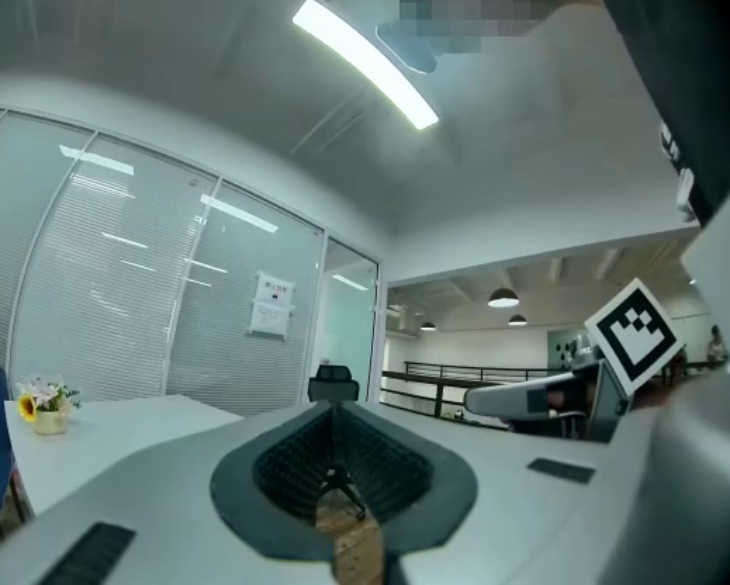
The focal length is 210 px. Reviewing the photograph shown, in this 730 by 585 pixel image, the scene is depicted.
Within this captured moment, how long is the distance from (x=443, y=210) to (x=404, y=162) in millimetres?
923

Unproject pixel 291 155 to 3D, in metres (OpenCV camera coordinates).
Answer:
(-0.770, -1.537, 2.031)

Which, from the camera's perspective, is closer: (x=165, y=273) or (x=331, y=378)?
(x=165, y=273)

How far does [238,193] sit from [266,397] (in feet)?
5.869

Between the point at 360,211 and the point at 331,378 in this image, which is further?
the point at 360,211

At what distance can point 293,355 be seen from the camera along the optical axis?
70.64 inches

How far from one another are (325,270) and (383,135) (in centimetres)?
194.2

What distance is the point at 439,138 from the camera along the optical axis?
240.1 centimetres

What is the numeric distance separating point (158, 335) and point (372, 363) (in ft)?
7.454

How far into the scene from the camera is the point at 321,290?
209.8 cm

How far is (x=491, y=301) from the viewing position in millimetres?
3527

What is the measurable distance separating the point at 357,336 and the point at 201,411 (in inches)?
74.13

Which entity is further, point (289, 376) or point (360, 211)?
point (360, 211)

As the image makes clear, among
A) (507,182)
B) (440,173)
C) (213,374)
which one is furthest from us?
(440,173)

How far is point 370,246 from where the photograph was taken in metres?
2.815

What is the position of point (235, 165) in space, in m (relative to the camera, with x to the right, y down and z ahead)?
(-1.145, -1.185, 1.553)

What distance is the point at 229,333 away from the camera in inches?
54.93

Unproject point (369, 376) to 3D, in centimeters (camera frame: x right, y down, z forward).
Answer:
(6.9, 106.5, 261.0)

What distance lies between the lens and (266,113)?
1809mm

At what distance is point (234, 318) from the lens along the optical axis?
143.5 centimetres

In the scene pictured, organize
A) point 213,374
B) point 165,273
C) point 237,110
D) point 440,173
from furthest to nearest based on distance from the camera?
point 440,173, point 237,110, point 213,374, point 165,273

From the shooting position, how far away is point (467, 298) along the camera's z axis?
6832 millimetres

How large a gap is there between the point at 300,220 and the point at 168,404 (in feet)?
6.219
